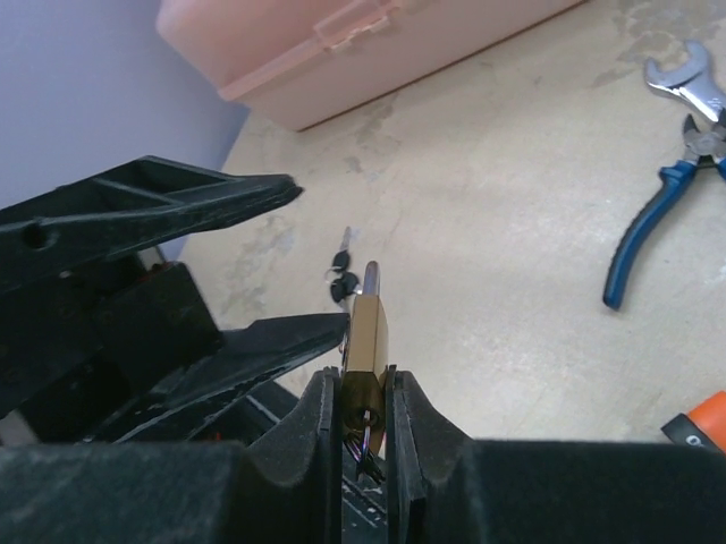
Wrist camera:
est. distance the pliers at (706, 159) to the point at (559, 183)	105 mm
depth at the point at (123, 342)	197 mm
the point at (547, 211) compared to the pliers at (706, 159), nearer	The pliers at (706, 159)
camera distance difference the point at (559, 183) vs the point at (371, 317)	265 mm
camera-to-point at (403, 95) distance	564 mm
